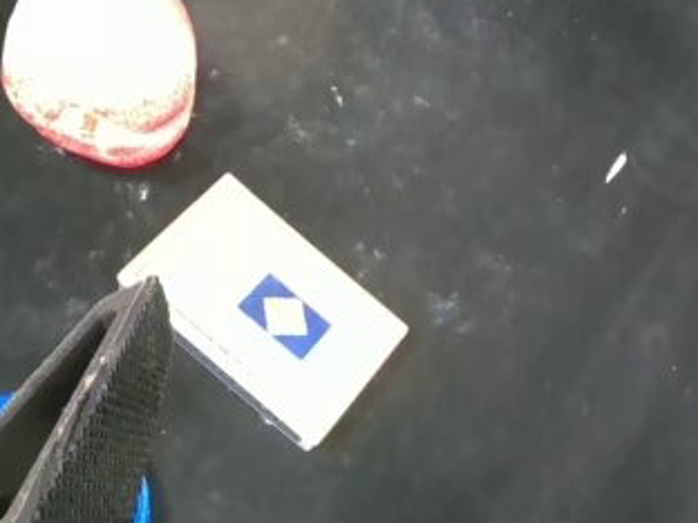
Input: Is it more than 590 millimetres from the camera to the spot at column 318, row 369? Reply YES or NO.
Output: NO
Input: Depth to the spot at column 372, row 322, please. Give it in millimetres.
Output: approximately 287 millimetres
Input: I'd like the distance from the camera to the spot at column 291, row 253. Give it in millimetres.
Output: approximately 289 millimetres
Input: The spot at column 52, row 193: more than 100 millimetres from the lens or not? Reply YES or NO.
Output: YES
